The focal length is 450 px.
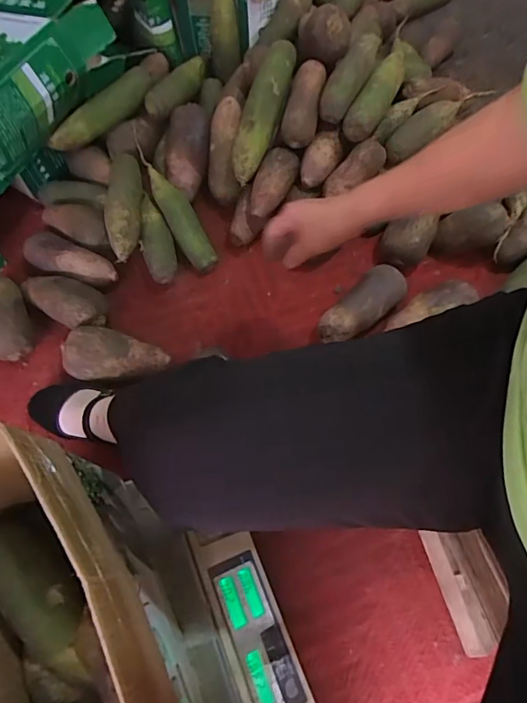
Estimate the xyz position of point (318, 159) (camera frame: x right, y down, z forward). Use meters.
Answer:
(0.095, -0.329, 0.765)

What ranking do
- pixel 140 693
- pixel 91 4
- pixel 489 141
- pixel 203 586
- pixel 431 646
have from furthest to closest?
pixel 91 4 → pixel 431 646 → pixel 203 586 → pixel 489 141 → pixel 140 693

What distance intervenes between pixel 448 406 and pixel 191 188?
0.66 meters

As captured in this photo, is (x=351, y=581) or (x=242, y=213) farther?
(x=242, y=213)

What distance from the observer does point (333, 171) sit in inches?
30.48

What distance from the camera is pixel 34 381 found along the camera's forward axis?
73.4 centimetres

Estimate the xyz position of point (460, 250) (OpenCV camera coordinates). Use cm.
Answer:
(34.3, -17.7, 78.0)

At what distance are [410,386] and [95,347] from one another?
0.49 metres

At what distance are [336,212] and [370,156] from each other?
1.165 feet

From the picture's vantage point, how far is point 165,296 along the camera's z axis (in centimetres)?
80.0

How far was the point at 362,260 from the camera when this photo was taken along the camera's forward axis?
32.19 inches

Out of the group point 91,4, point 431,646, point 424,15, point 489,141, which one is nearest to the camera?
point 489,141

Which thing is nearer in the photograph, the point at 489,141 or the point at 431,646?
the point at 489,141

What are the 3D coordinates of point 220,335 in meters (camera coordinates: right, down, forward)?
(-0.072, -0.027, 0.762)

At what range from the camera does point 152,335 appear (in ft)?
2.51

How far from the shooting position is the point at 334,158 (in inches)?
30.52

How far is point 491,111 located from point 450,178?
0.198 feet

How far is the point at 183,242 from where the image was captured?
0.80 m

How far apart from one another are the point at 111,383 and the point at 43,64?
1.661ft

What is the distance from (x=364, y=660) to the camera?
1.899 feet

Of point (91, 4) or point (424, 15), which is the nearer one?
point (91, 4)

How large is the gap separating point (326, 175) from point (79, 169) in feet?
1.54

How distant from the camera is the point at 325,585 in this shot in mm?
611
